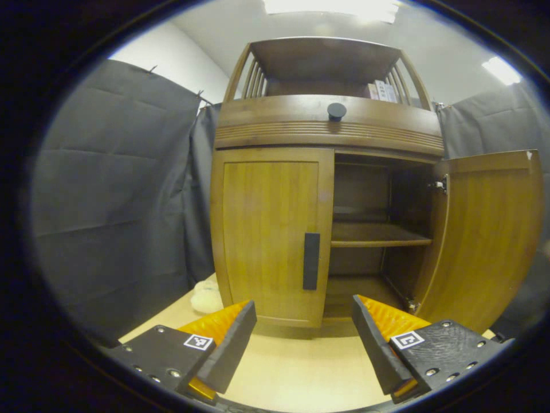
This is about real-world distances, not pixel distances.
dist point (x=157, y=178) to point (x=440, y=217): 1.33 m
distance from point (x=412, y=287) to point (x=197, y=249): 1.18 m
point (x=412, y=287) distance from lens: 0.39 m
